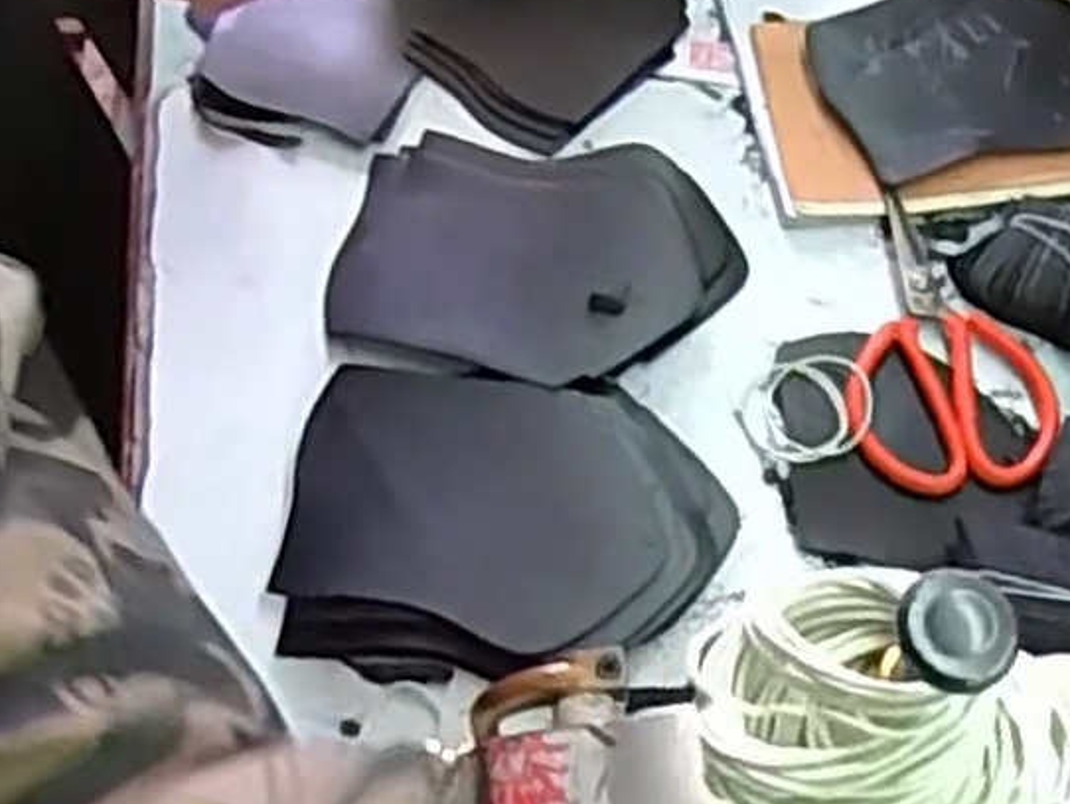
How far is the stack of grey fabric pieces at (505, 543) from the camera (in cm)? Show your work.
Endpoints: (282, 531), (739, 529)
Physical size ~ 20.7 cm
Size in pixels = sqrt((739 - 282)**2 + (531 - 529)**2) = 457 px
Focal length ~ 1460 px
Depth = focal length * physical size / size in pixels = 1460 * 20.7 / 457 = 66.1 cm
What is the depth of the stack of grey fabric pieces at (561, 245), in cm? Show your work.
Endpoints: (335, 255), (748, 276)
Physical size ~ 21.1 cm
Size in pixels = sqrt((748 - 335)**2 + (276 - 255)**2) = 414 px
Depth = focal length * physical size / size in pixels = 1460 * 21.1 / 414 = 74.4 cm
